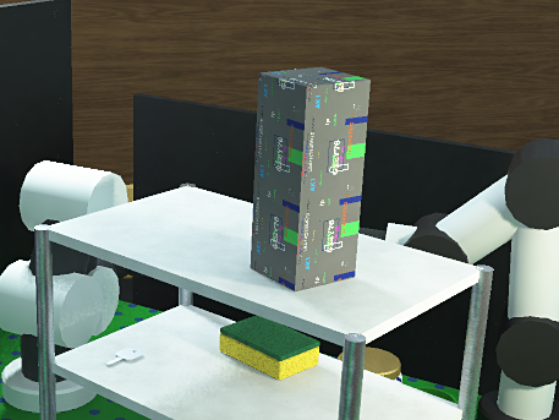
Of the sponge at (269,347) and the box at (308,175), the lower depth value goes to the box.
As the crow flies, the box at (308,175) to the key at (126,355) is 0.4 m.
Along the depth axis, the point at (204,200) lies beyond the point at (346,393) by 0.4 m.
